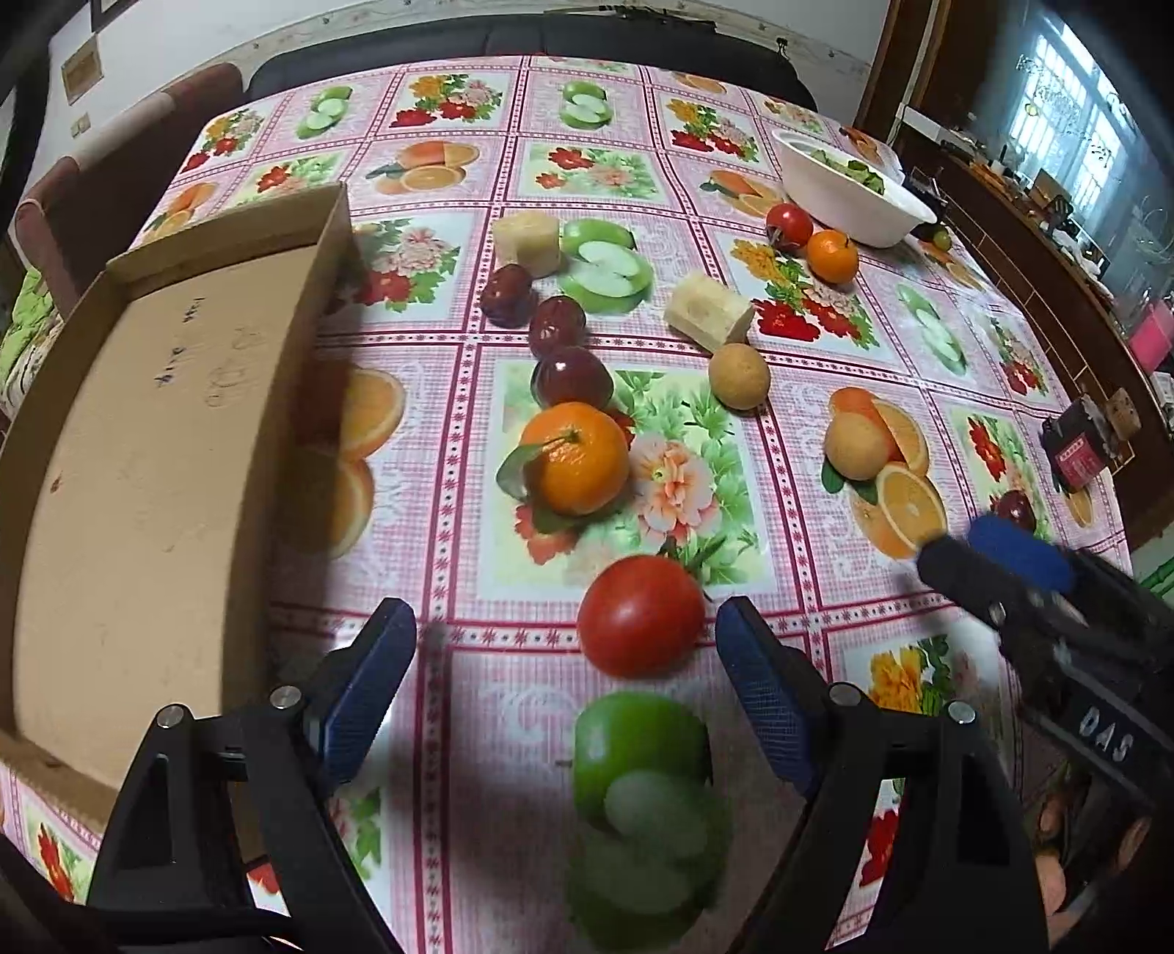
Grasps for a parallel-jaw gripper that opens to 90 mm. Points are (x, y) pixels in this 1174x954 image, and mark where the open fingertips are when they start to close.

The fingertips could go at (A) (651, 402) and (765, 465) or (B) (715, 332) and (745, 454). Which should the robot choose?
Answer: B

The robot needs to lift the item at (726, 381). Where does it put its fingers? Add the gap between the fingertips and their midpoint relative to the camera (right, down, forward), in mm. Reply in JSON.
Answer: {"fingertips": [[683, 358], [784, 417]], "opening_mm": 48, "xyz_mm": [69, -38, 173]}

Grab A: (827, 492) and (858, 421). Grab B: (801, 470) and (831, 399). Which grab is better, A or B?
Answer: A

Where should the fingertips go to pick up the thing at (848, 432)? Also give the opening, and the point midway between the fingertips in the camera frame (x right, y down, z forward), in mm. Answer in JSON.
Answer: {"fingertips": [[828, 415], [854, 494]], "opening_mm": 38, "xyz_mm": [114, -12, 161]}

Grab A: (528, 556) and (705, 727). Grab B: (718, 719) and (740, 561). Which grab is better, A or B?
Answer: A

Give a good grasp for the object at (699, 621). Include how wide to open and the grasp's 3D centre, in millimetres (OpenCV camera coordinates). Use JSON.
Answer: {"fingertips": [[572, 558], [693, 692]], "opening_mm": 54, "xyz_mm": [19, 41, 124]}

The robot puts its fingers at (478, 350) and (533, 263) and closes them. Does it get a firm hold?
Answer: No

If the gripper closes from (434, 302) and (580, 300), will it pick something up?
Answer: Yes

